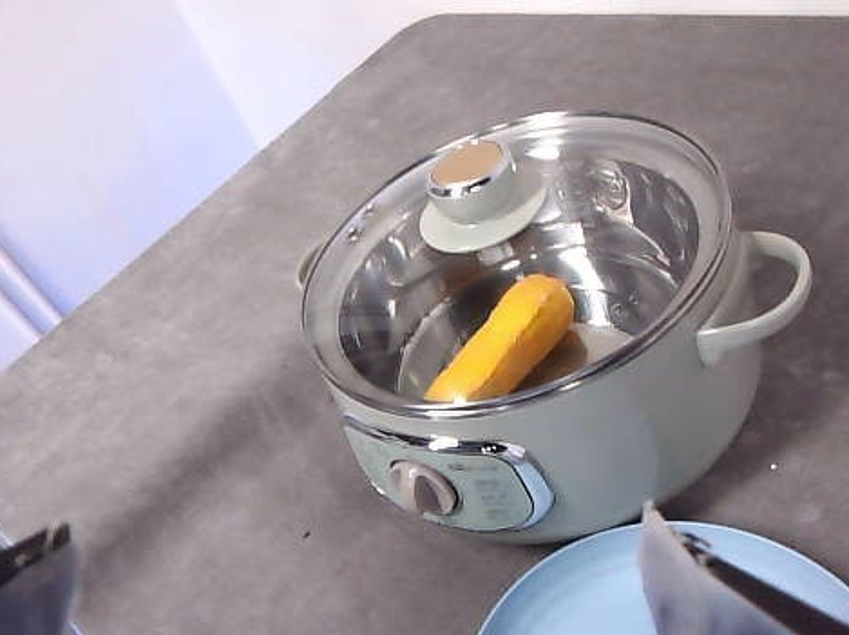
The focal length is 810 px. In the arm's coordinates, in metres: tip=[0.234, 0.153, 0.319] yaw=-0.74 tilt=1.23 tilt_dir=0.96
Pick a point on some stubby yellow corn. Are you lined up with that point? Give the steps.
Stubby yellow corn: at (500, 337)
Where the gripper would land if lowered vertically: below the image
Offset right in the image: about 0.011 m
Offset up in the image: about 0.297 m
Image right, in the arm's axes = (cos(yaw), sin(yaw)) = (cos(-0.74), sin(-0.74)) = (0.738, -0.674)
Image up, in the arm's axes = (-sin(yaw), cos(yaw)) = (0.674, 0.738)
Move = offset right * image right + offset up * image up = 0.011 * (0.738, -0.674) + 0.297 * (0.674, 0.738) = (0.208, 0.212) m
Goal = tip + move = (0.234, 0.153) + (0.208, 0.212) = (0.442, 0.365) m
Distance to move = sqrt(0.208^2 + 0.212^2) = 0.297 m
Lined up (within 0.02 m)? 0.297 >= 0.02, so no
